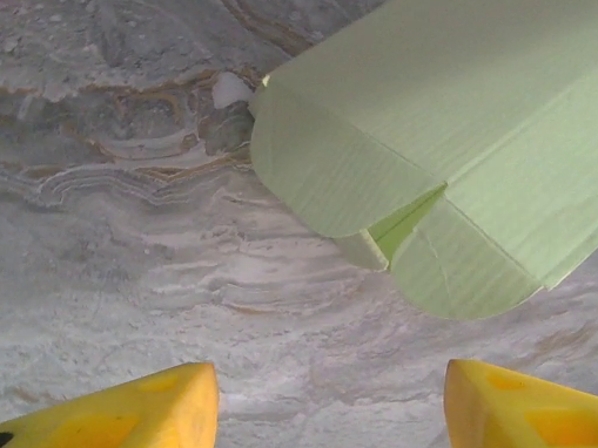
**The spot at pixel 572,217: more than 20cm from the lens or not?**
Nope.

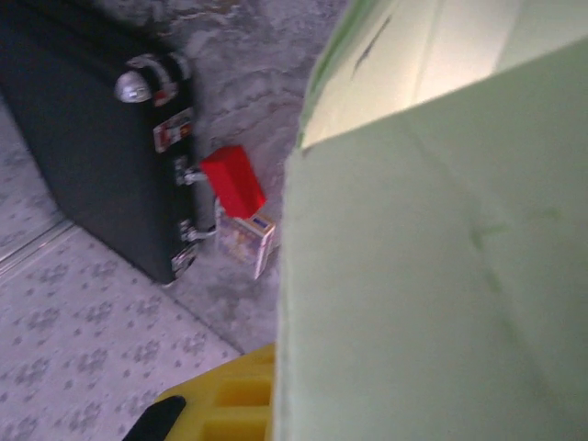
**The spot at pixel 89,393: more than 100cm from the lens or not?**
Nope.

